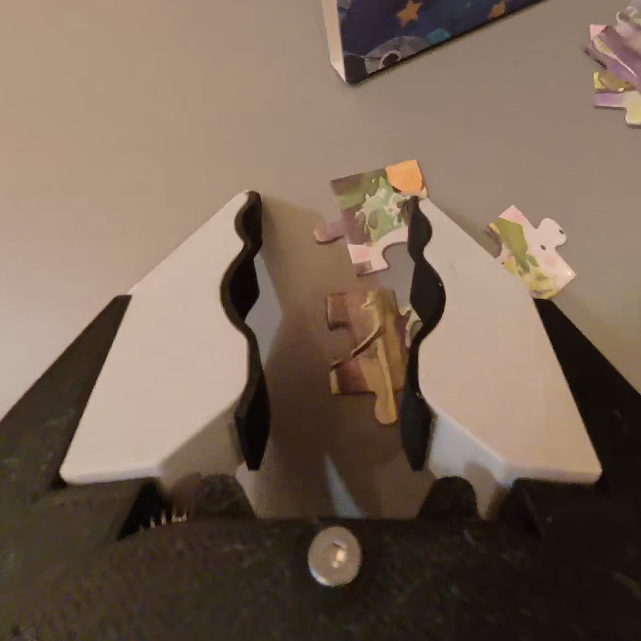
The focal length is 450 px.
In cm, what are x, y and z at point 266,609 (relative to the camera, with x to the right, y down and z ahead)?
(-0.5, 2.9, 5.2)

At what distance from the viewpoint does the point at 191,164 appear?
5.93 inches

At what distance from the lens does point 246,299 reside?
10.3 cm

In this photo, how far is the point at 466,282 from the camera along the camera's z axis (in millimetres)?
97

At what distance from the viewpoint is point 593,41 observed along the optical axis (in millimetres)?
148

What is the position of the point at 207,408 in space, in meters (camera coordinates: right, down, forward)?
(-0.018, 0.013, 0.075)

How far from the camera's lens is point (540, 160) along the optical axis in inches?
5.86

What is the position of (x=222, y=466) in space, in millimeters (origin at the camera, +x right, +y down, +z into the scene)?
(-15, 21, 74)

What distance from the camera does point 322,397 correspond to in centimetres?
14.6

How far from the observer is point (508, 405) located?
0.07 metres

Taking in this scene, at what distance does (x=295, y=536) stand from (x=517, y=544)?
0.083ft

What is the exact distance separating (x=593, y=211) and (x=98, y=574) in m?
0.16

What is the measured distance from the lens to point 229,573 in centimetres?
5.4

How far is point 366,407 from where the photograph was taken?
146 millimetres
